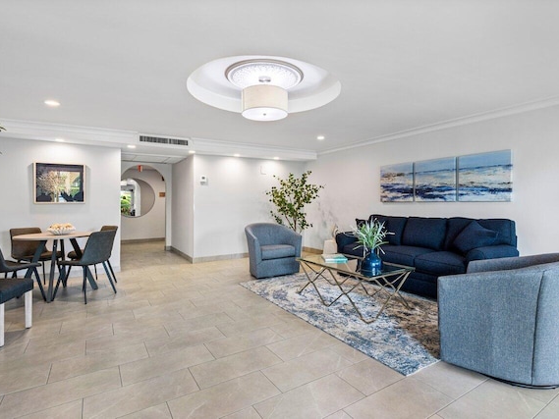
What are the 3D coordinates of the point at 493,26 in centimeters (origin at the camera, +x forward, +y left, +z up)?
(214, -149, 127)

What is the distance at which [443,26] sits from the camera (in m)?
2.12

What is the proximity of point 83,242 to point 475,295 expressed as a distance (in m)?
5.85

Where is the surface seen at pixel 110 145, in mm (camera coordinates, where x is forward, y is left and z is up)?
(5559, 2924, 1109)

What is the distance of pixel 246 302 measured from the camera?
13.0 feet

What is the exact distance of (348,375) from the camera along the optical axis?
2287mm

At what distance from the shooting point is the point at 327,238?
7.32 metres

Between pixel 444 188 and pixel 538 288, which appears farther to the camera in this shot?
pixel 444 188

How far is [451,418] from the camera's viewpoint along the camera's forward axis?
1.81 metres

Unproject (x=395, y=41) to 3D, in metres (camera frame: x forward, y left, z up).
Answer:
(2.35, -0.88, 1.27)

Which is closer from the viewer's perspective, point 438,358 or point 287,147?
point 438,358

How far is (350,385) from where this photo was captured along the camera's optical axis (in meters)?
2.17

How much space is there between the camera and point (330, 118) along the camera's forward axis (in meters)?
4.52

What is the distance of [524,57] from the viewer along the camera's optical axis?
102 inches

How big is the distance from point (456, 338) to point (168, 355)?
2282 mm

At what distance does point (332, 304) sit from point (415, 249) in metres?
1.59

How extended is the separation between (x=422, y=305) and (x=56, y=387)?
3598 mm

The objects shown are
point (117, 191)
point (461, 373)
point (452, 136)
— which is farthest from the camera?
point (117, 191)

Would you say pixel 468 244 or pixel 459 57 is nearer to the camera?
pixel 459 57

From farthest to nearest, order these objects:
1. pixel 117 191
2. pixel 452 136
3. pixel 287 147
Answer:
pixel 287 147, pixel 117 191, pixel 452 136

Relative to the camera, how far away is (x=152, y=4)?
1935mm

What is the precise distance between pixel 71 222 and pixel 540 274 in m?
6.25

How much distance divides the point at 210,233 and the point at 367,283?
3.49 meters
